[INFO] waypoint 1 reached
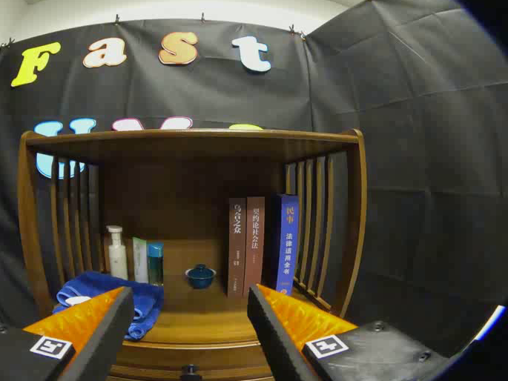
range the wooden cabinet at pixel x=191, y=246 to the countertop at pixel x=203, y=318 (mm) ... 273
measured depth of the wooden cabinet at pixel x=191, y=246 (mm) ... 643
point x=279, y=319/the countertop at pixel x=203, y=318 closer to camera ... point x=279, y=319
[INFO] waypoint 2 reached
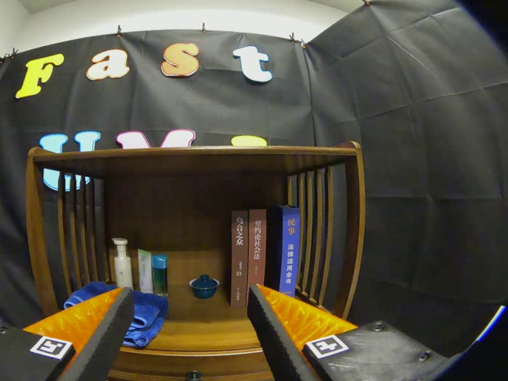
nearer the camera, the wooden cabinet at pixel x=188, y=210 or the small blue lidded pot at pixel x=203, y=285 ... small blue lidded pot
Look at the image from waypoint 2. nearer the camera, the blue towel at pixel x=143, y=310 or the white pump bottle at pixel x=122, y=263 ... blue towel
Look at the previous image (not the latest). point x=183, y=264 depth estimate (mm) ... 636
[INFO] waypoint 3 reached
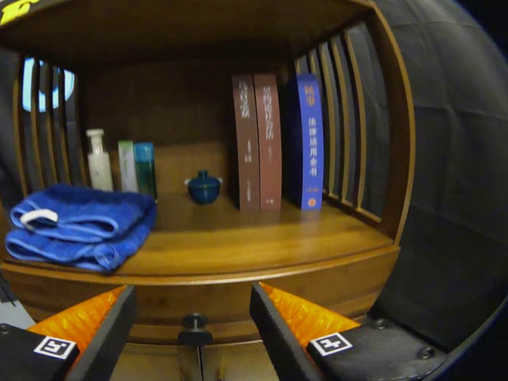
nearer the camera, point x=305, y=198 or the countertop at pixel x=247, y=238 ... countertop at pixel x=247, y=238
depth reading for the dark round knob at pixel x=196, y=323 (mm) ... 221
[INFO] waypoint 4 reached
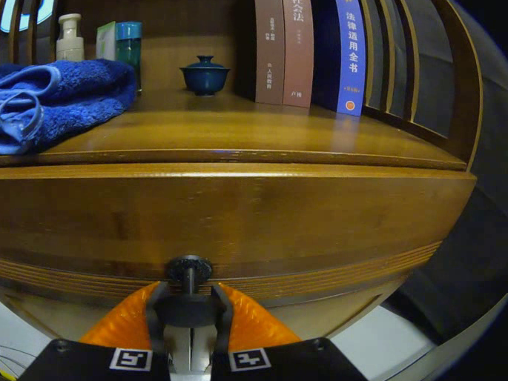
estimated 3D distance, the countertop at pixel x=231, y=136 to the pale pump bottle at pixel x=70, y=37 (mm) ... 329
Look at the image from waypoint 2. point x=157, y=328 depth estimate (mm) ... 360
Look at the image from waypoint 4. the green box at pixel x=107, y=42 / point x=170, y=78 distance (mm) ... 151
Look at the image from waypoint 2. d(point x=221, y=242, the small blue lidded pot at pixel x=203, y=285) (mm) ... 165
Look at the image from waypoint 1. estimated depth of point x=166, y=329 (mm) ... 347
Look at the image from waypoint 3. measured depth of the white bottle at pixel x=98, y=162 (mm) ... 389
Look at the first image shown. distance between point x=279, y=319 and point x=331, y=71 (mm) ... 1496
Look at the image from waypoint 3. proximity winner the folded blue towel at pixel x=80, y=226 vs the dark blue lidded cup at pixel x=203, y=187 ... folded blue towel
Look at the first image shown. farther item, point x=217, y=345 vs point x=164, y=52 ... point x=164, y=52
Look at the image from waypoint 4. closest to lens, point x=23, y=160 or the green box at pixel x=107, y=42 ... point x=23, y=160
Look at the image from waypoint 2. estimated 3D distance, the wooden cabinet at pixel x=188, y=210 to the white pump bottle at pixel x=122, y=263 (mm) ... 250
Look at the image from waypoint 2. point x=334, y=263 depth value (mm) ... 1001
